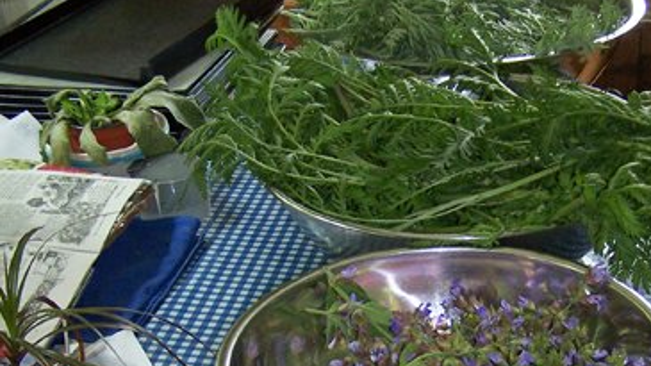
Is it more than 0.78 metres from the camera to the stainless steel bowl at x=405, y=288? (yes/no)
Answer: yes
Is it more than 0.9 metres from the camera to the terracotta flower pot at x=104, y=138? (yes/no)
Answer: yes
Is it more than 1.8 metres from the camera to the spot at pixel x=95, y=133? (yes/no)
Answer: yes
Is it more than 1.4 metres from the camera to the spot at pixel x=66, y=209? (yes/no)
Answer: yes
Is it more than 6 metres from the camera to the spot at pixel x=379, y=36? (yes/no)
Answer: no
